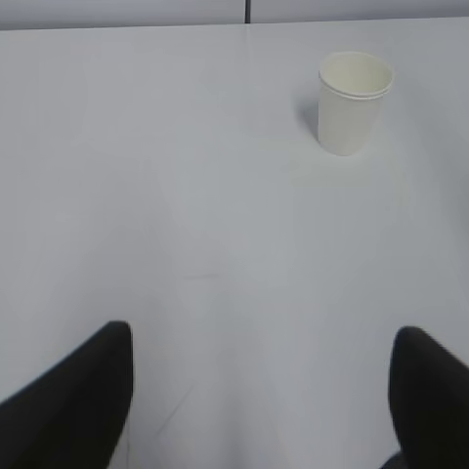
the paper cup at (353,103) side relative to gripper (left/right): right
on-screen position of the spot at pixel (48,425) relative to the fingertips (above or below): below
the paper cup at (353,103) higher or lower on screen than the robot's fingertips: higher
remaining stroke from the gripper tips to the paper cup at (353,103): 35.5 cm
